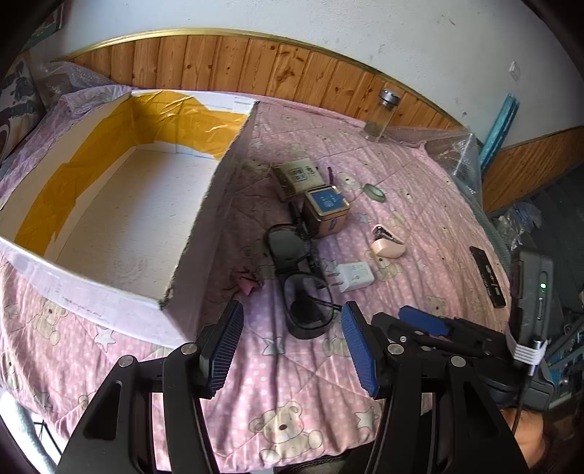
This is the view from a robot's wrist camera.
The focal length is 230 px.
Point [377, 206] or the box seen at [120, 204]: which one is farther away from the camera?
Point [377, 206].

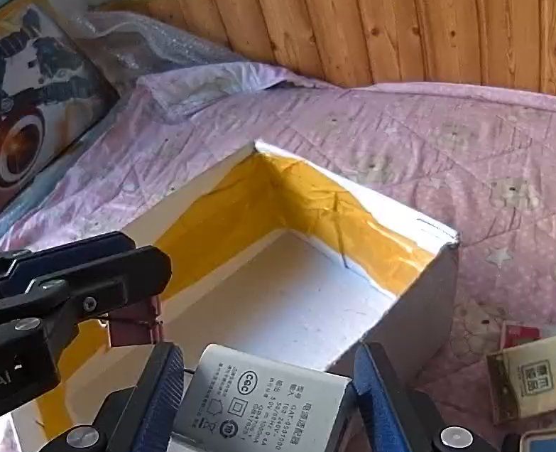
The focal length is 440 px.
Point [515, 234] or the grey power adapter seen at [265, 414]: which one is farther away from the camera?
Point [515, 234].

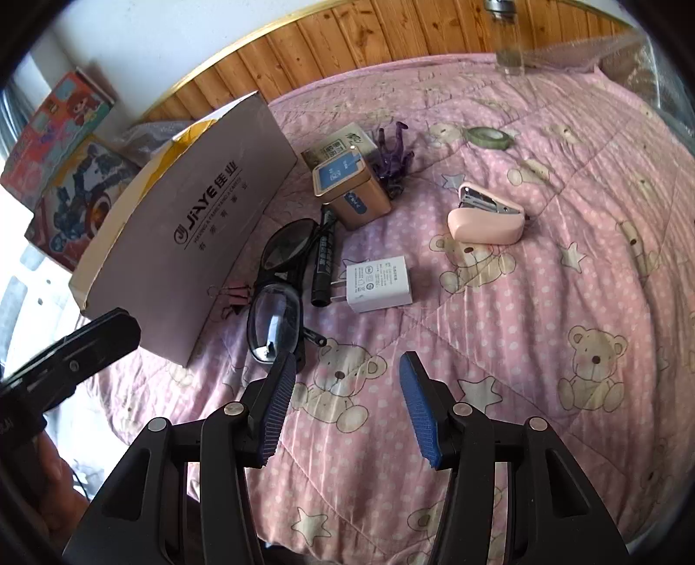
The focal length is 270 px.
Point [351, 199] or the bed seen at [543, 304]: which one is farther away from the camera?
Point [351, 199].

